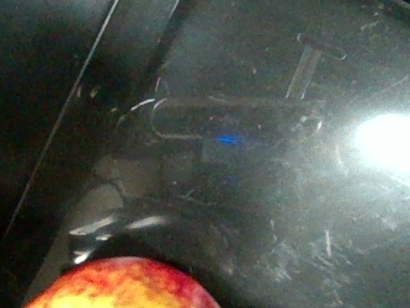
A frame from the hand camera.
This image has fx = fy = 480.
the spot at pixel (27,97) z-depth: 13 centimeters.
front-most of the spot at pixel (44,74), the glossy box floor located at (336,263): The spot at pixel (44,74).
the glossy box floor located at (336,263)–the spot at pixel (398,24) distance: 7 centimeters.
